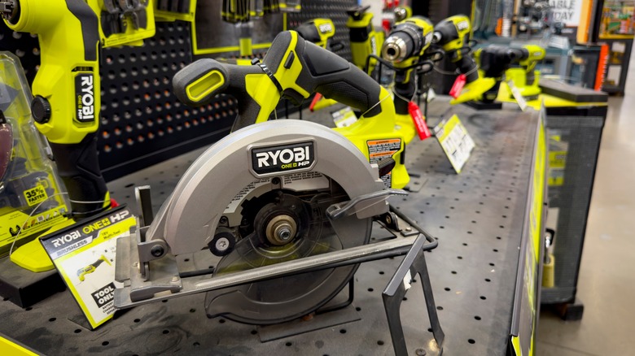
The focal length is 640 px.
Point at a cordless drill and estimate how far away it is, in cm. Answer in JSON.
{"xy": [406, 62], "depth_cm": 104.5}
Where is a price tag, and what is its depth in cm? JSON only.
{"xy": [90, 261], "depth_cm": 63.5}
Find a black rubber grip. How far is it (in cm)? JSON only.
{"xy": [309, 80], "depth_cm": 73.1}
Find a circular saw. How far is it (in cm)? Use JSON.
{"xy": [271, 193], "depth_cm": 58.3}
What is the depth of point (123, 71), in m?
0.942
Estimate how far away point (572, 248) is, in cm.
143.1
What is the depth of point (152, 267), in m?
0.559
